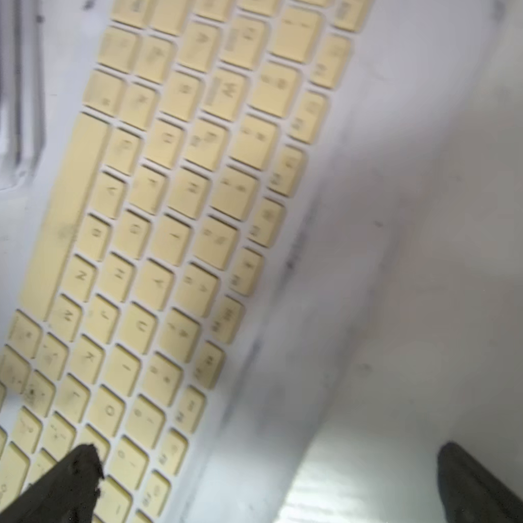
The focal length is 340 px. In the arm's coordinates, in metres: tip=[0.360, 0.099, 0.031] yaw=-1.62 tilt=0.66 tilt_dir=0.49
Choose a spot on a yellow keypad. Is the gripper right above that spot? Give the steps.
Yellow keypad: pixel (162, 381)
Going straight down, the gripper lands at: (290, 436)
Gap right in the image ~ -0.050 m
Gap up in the image ~ 0.014 m
Image right, in the arm's axes = (cos(yaw), sin(yaw)) = (cos(-1.62), sin(-1.62)) = (-0.049, -0.999)
Image up, in the arm's axes = (-sin(yaw), cos(yaw)) = (0.999, -0.049)
Move = gap right * image right + gap up * image up = -0.050 * (-0.049, -0.999) + 0.014 * (0.999, -0.049) = (0.016, 0.049) m
New position = tip + move = (0.360, 0.099) + (0.016, 0.049) = (0.376, 0.148) m
Distance to move = sqrt(0.016**2 + 0.049**2) = 0.052 m
Lined up (within 0.02 m)? 0.052 >= 0.02, so no
